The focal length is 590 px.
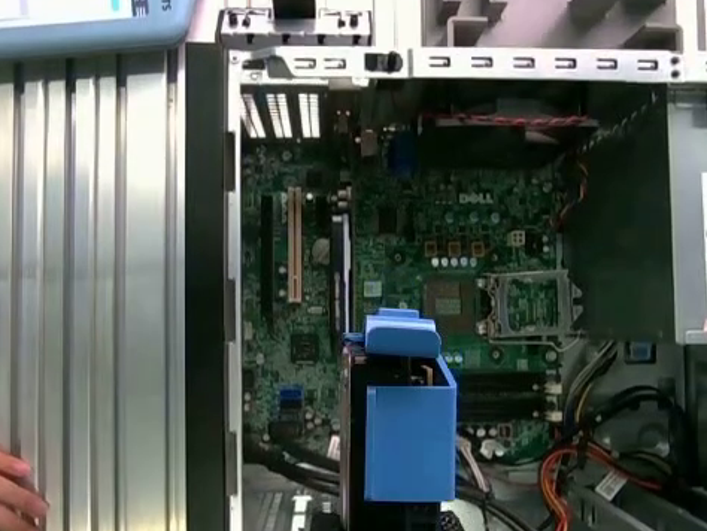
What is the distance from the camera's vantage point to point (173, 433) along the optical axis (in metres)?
0.45

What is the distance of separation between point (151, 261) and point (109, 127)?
0.368 ft

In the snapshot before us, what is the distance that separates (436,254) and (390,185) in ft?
0.21

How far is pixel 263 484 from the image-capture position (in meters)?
0.44

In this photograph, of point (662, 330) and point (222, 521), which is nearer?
point (222, 521)

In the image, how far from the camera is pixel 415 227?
18.00 inches

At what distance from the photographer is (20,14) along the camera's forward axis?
0.45 m

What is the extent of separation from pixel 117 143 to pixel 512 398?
366 mm

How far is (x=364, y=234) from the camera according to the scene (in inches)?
17.89

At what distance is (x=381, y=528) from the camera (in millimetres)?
131

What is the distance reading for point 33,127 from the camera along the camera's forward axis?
46.9 centimetres

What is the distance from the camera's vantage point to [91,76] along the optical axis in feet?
1.56

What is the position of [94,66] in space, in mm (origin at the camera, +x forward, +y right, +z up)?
(477, -206, 158)

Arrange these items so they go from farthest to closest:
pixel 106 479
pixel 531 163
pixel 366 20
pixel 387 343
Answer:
pixel 106 479 > pixel 531 163 > pixel 366 20 > pixel 387 343

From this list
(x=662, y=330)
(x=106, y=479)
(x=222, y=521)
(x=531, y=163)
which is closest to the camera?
(x=222, y=521)

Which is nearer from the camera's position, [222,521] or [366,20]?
[222,521]

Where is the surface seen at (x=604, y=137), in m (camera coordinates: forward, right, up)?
(0.400, 0.169, 0.085)

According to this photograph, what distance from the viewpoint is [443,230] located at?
45.8 centimetres

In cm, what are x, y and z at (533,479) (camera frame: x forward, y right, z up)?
(43.8, 13.7, -16.3)

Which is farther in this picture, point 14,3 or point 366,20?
point 14,3

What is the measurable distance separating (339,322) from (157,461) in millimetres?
196

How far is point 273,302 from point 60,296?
0.555 feet

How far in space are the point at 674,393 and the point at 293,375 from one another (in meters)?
0.30
